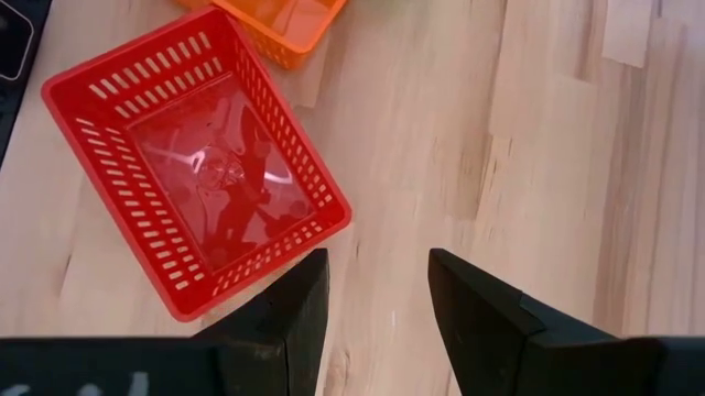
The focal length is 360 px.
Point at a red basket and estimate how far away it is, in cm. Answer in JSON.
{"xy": [221, 194], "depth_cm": 24.6}
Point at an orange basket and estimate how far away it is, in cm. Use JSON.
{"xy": [284, 23], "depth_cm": 26.5}
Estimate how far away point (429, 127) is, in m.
0.275
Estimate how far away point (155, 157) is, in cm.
24.1
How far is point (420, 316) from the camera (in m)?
0.260
